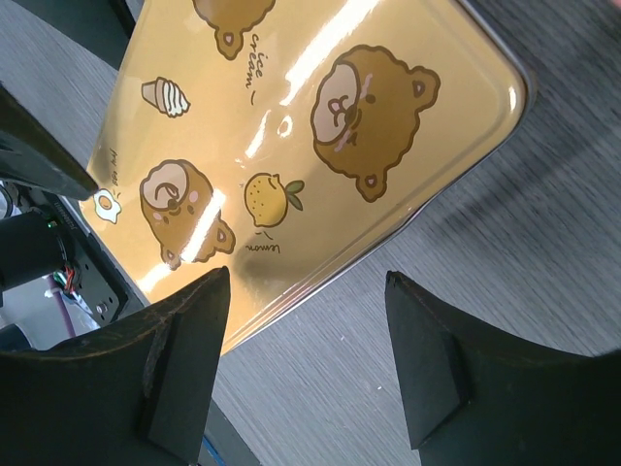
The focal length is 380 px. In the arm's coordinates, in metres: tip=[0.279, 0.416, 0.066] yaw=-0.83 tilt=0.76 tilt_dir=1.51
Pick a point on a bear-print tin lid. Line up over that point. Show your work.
Bear-print tin lid: at (278, 133)
Spot straight below the gripper: (304, 278)
Error right in the image: about -0.001 m
Error up in the image: about 0.057 m
Image right, in the arm's axes = (cos(yaw), sin(yaw)) = (cos(-0.83), sin(-0.83)) = (0.675, -0.738)
Image up, in the arm's axes = (-sin(yaw), cos(yaw)) = (0.738, 0.675)
Move = error right * image right + error up * image up = -0.001 * (0.675, -0.738) + 0.057 * (0.738, 0.675) = (0.041, 0.039) m
Target = tip + move = (0.279, 0.416) + (0.041, 0.039) = (0.320, 0.455) m
Distance to move = sqrt(0.041^2 + 0.039^2) = 0.057 m
Lined up already (within 0.02 m)? 0.057 >= 0.02, so no
